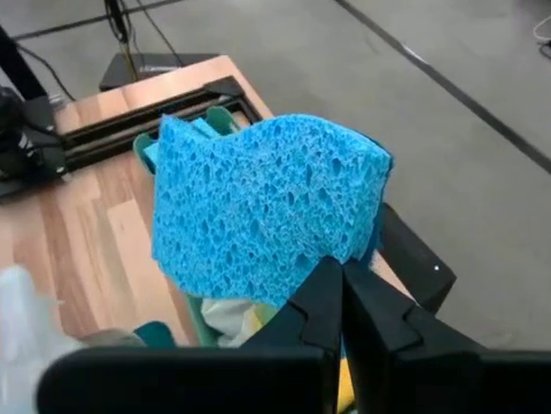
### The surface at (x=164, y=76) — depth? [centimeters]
77.2 cm

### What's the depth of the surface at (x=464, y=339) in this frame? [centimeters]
5.8 cm

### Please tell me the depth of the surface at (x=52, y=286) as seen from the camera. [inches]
20.4 in

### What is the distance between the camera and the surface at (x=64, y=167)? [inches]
24.0 in

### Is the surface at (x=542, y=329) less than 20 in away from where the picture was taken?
No

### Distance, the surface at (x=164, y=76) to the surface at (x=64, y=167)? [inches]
11.0 in

